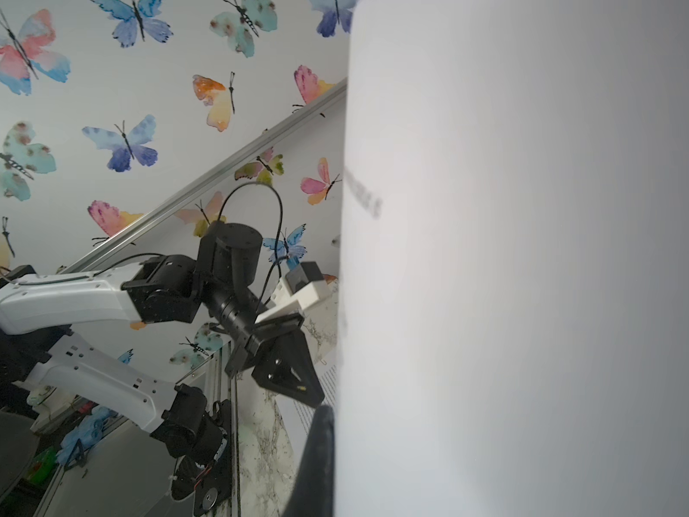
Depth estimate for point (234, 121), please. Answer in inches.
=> 26.4
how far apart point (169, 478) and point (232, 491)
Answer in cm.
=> 18.6
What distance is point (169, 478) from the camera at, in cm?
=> 57.1
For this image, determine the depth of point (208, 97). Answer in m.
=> 0.640
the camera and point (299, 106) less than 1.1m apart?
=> Yes
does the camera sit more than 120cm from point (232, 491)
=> No
